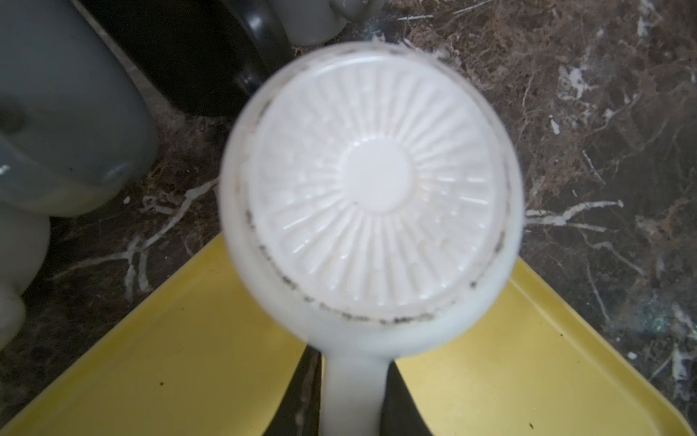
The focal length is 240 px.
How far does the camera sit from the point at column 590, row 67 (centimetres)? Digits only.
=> 19.7
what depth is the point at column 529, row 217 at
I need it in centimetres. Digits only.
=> 16.6
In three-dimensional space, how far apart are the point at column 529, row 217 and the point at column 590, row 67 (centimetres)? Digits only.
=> 13.8
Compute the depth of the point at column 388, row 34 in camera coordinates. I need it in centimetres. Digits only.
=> 19.0
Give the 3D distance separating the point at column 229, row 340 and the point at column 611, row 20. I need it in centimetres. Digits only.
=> 37.5
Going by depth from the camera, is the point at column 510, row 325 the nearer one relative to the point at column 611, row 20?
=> Yes.
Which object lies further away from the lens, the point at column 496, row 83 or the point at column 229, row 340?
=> point at column 496, row 83
